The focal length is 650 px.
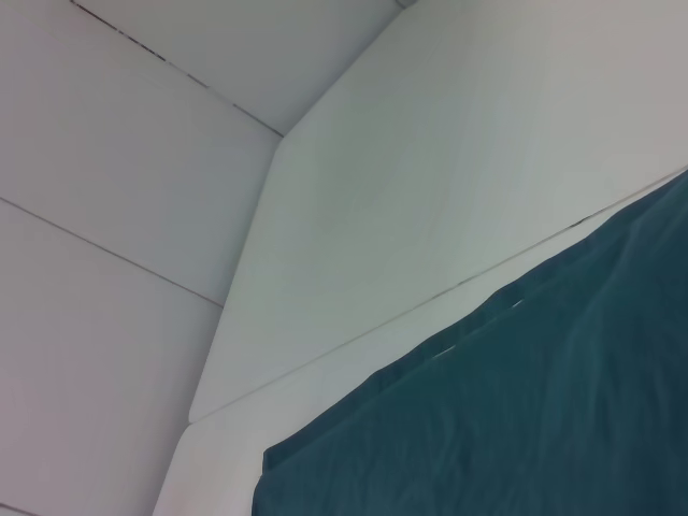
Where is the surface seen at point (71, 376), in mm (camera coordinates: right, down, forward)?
(-391, 162, 920)

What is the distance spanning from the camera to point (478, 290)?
1.655 ft

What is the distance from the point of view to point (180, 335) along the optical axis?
102.9cm

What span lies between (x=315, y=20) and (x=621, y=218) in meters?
0.766

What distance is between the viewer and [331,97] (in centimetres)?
113.7

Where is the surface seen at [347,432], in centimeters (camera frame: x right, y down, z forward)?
(-0.3, 14.9, 56.4)

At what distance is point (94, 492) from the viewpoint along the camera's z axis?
34.76 inches

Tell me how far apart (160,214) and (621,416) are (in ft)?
2.928

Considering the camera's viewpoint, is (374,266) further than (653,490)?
Yes

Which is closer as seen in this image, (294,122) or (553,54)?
(553,54)

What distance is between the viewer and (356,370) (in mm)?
606

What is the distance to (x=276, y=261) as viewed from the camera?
3.151 ft

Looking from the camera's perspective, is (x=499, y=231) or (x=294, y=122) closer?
(x=499, y=231)

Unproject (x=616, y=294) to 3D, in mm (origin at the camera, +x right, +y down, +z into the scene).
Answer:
(157, 19, 387)

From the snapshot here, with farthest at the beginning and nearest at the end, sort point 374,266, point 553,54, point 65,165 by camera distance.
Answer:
point 65,165 > point 374,266 > point 553,54

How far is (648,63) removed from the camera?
0.467m

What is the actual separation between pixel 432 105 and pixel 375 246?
186mm

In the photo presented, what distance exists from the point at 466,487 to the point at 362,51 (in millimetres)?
839

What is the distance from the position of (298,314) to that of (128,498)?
1.224ft

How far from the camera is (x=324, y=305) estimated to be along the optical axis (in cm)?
74.0

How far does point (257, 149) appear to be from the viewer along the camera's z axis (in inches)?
49.03

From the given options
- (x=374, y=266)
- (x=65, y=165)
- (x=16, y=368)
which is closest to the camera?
(x=374, y=266)

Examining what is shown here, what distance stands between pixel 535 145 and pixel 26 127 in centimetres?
81.6
